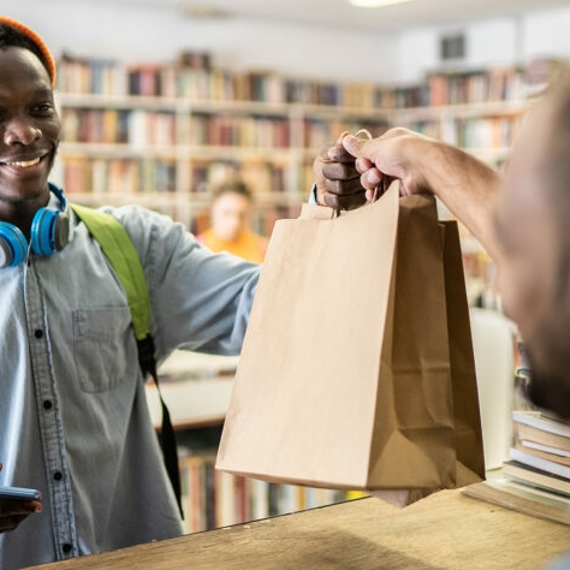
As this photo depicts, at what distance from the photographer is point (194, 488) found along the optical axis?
302cm

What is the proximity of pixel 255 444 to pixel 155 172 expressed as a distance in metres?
6.04

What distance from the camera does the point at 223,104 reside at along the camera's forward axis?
7.18 m

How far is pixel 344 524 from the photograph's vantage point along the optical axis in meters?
1.25

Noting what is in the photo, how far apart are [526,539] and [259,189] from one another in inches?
253

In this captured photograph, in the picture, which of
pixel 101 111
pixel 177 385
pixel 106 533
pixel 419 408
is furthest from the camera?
pixel 101 111

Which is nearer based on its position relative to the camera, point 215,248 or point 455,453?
point 455,453

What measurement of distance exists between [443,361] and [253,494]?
2243 mm

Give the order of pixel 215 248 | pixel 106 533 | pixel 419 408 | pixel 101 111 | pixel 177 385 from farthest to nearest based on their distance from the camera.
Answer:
pixel 101 111
pixel 215 248
pixel 177 385
pixel 106 533
pixel 419 408

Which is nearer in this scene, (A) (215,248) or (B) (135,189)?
(A) (215,248)

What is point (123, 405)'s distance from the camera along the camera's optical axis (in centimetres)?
147

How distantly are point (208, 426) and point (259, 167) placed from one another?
15.3 ft

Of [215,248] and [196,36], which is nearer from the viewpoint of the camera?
[215,248]

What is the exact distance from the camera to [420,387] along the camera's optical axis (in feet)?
3.36

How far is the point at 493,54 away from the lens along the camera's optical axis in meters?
7.51

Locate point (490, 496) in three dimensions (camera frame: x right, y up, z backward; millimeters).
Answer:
(305, -313, -1361)

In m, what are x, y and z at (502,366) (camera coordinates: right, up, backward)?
(0.52, -0.19, -2.19)

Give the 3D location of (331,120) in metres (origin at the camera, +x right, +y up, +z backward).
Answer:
(0.41, 1.44, -7.91)

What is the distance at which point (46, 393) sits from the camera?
4.58 ft

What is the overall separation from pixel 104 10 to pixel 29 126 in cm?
571

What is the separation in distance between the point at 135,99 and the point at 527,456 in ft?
19.1

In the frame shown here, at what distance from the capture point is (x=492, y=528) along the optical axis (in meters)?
1.25

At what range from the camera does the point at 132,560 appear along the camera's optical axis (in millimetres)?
1109
